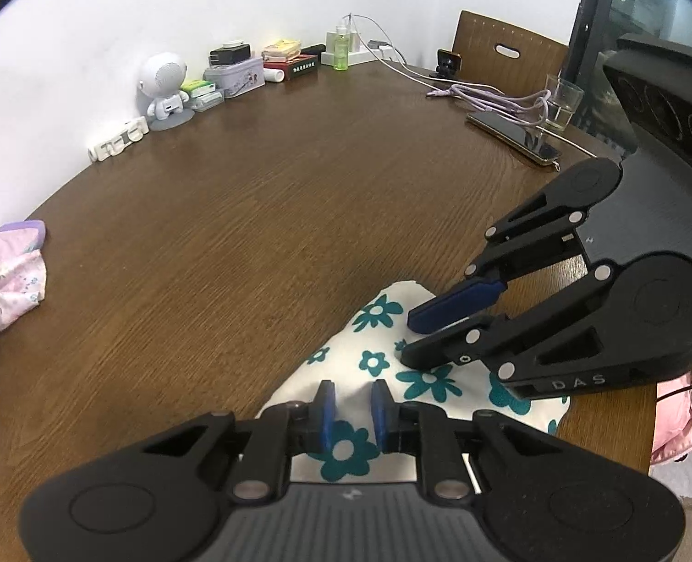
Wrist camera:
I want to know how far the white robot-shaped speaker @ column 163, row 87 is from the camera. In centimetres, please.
43.1 centimetres from the camera.
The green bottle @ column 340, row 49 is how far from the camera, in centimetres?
The depth is 63.7 centimetres.
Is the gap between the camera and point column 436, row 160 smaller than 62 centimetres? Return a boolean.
true
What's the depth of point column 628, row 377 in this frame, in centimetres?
About 7.9 centimetres from the camera.
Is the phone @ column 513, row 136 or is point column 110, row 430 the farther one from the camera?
The phone @ column 513, row 136 is deeper.
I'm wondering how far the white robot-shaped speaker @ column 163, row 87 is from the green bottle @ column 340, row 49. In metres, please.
They're about 0.403 metres apart.
